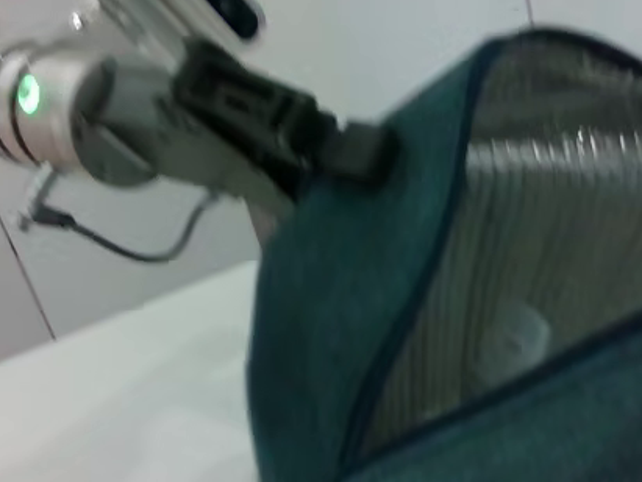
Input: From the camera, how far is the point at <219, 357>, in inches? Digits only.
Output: 28.1
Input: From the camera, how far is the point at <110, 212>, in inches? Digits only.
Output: 55.5
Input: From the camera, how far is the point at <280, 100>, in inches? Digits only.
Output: 12.6
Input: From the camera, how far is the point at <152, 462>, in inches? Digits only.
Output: 23.6
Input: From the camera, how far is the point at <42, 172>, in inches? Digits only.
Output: 16.8
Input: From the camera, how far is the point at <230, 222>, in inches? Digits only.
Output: 58.4
